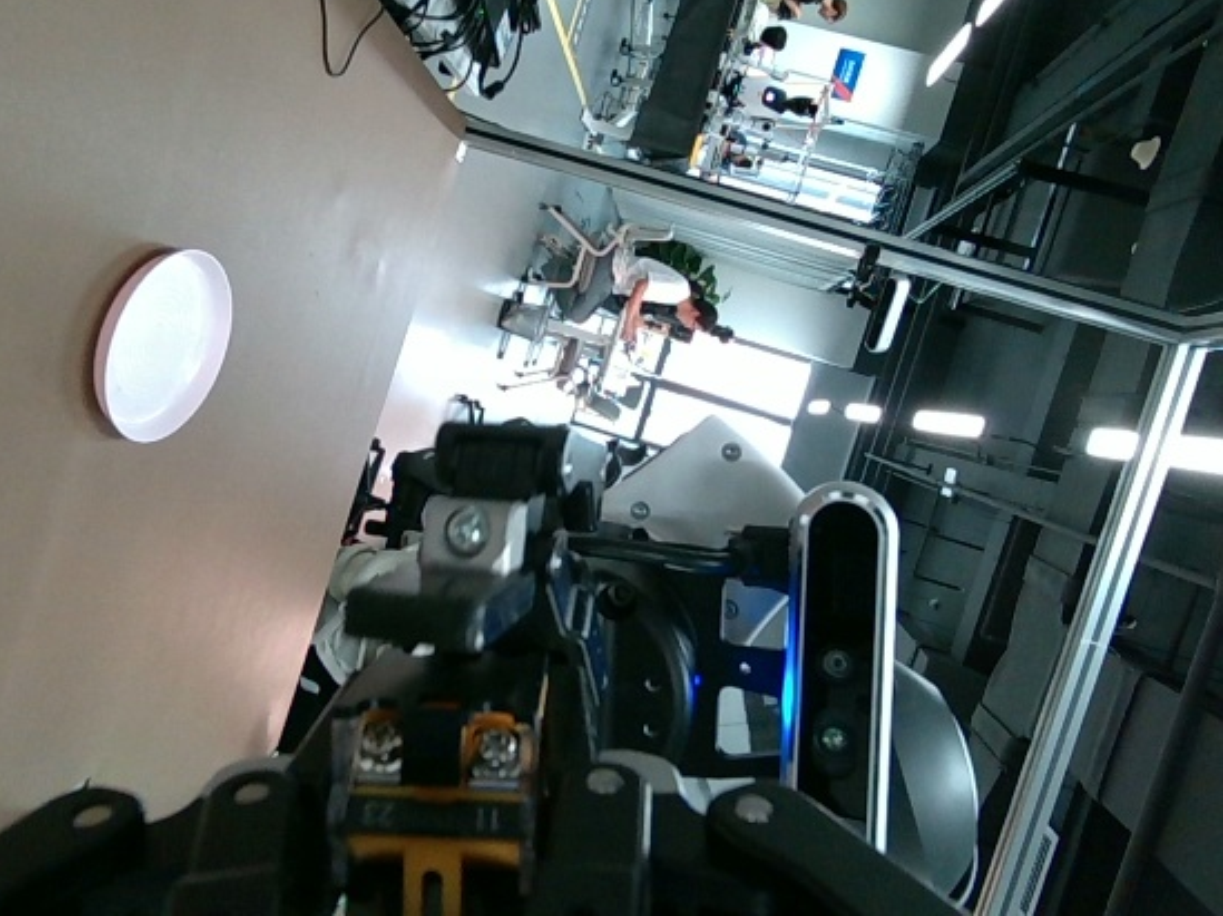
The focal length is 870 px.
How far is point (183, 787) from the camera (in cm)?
120.0
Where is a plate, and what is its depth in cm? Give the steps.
Position in the image: (165, 330)
Edges: (131, 437), (193, 251)
Apparent size = sqrt((193 - 131)^2 + (437 - 251)^2) = 196 px
True size ≈ 18.2 cm
Distance from the camera = focal length * true size / apparent size = 870 * 18.2 / 196 = 80.8 cm
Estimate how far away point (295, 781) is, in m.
0.12
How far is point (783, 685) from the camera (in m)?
0.21
